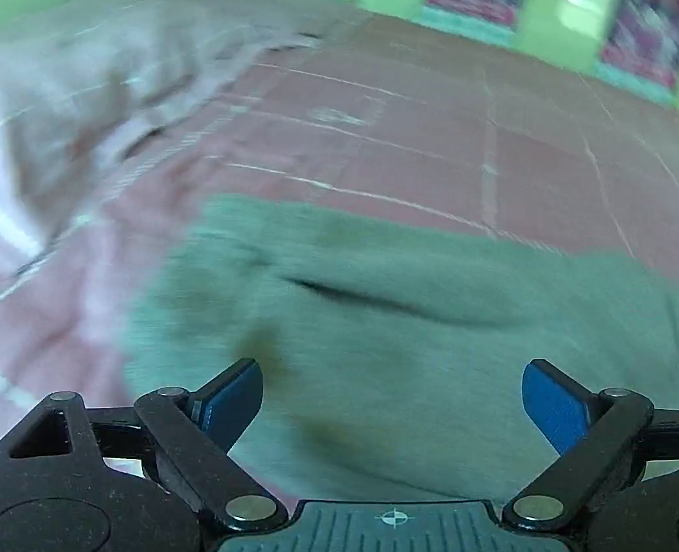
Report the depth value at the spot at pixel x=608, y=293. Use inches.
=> About 11.6 inches from the camera.
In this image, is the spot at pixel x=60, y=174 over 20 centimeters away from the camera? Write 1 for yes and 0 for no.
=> 1
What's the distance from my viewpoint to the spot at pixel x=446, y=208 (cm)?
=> Estimated at 37.4 centimeters.
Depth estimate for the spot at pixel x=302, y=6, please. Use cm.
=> Roughly 92.5 centimeters.
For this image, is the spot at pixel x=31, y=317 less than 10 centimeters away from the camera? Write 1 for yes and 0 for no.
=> 0
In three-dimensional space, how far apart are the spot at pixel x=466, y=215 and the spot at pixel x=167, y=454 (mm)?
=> The distance is about 329 millimeters.
